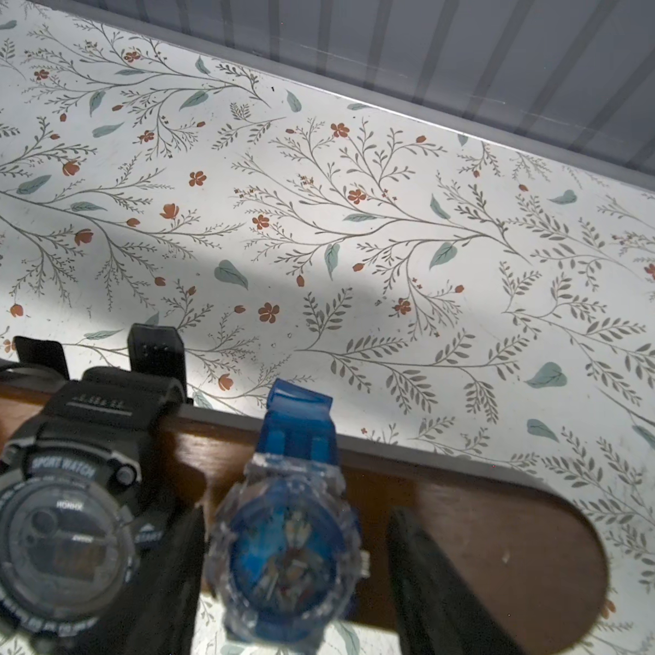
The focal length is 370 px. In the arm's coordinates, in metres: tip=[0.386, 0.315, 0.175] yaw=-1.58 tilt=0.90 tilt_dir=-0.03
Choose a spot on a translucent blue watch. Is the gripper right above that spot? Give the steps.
Translucent blue watch: at (286, 551)
Where the gripper would land: (302, 530)
Offset right in the image ≈ -0.005 m
Offset up in the image ≈ -0.003 m
Image right, in the arm's axes = (cos(yaw), sin(yaw)) = (cos(-1.58), sin(-1.58)) = (-0.009, -1.000)
Image up, in the arm's axes = (-sin(yaw), cos(yaw)) = (1.000, -0.009)
Move = offset right × image right + offset up × image up = -0.005 × (-0.009, -1.000) + (-0.003) × (1.000, -0.009) = (-0.003, 0.005) m
New position = tip + move = (0.386, 0.315) + (-0.003, 0.005) = (0.383, 0.320) m
Distance to move = √((-0.003)² + 0.005²) = 0.006 m
Lined up (within 0.02 m)? 0.006 < 0.02, so yes
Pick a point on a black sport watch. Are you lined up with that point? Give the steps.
Black sport watch: at (53, 538)
Where the gripper would land: (302, 530)
Offset right in the image ≈ -0.063 m
Offset up in the image ≈ -0.003 m
Image right, in the arm's axes = (cos(yaw), sin(yaw)) = (cos(-1.58), sin(-1.58)) = (-0.009, -1.000)
Image up, in the arm's axes = (-sin(yaw), cos(yaw)) = (1.000, -0.009)
Move = offset right × image right + offset up × image up = -0.063 × (-0.009, -1.000) + (-0.003) × (1.000, -0.009) = (-0.002, 0.063) m
New position = tip + move = (0.386, 0.315) + (-0.002, 0.063) = (0.384, 0.378) m
Distance to move = √((-0.002)² + 0.063²) = 0.063 m
Lined up (within 0.02 m)? 0.063 ≥ 0.02, so no
